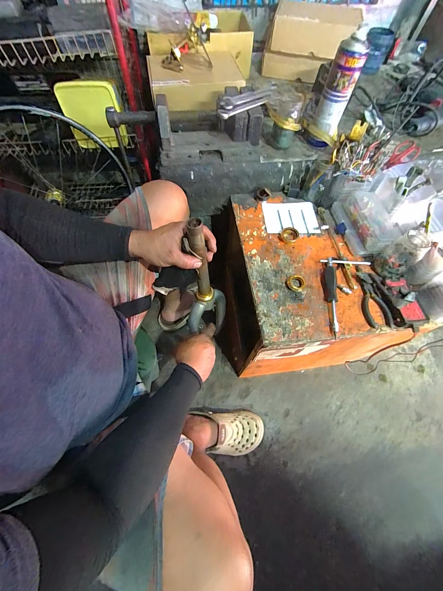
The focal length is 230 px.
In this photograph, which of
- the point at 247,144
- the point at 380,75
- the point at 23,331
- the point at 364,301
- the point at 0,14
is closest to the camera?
the point at 23,331

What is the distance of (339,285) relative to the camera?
1.753 ft

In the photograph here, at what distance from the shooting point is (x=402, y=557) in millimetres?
690

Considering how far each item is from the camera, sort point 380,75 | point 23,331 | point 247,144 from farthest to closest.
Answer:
point 380,75
point 247,144
point 23,331

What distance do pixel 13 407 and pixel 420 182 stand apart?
867 millimetres

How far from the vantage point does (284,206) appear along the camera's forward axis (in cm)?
64.9

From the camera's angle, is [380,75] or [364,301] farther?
[380,75]

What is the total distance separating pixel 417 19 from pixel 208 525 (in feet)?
5.80

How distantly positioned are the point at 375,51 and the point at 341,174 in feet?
2.11

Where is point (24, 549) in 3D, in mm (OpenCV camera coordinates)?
(-158, 204, 188)

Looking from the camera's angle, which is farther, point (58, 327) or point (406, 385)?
point (406, 385)

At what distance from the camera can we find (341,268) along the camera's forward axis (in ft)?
1.81

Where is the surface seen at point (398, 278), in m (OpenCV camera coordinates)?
(0.396, -0.038, 0.527)

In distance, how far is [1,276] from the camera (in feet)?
0.80

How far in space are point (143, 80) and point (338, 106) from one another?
829 mm

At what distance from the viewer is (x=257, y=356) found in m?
0.58

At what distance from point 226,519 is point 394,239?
0.61 m

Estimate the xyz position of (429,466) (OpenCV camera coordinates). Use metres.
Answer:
(0.702, 0.575, 0.791)

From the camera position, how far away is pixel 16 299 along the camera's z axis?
10.19 inches

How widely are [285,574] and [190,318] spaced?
76.7 cm

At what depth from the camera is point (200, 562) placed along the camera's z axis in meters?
0.30

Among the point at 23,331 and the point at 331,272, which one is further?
the point at 331,272

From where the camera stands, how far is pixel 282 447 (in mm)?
786
